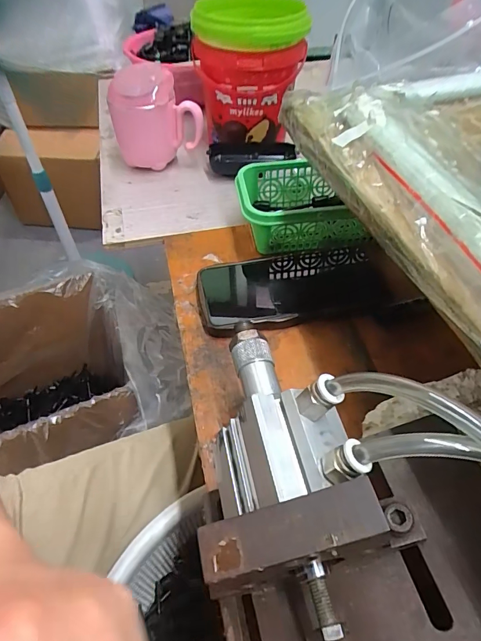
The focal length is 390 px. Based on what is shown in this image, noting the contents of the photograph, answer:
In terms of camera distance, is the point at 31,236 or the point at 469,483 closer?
the point at 469,483

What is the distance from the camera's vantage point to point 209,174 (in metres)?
0.499

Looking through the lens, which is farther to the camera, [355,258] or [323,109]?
[355,258]

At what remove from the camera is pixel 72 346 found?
836 mm

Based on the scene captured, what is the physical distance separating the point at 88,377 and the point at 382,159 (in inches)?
33.56

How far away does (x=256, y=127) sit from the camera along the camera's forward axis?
0.489 metres

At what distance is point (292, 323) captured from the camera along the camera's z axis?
0.338 m

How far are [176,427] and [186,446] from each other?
35mm

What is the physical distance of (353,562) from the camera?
0.193 m

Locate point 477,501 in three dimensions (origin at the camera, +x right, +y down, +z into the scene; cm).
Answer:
(12.0, 9.2, 20.1)

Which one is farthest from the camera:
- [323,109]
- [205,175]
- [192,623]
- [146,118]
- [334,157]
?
[205,175]

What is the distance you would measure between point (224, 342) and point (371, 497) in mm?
199

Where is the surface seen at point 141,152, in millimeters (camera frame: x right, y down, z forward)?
(-127, -215, 503)

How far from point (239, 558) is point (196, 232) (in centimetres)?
34.0

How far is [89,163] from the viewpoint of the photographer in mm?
1318

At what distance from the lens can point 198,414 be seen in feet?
0.948

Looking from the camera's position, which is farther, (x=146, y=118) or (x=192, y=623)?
(x=146, y=118)

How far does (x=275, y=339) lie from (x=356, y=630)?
0.198 metres

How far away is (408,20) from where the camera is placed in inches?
20.88

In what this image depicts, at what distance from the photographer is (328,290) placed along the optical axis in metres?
0.429

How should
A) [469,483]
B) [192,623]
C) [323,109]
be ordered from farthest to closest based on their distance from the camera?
[192,623]
[323,109]
[469,483]

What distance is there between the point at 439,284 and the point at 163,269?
122.2 centimetres

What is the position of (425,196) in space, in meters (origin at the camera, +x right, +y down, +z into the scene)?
(0.097, -0.065, 0.208)
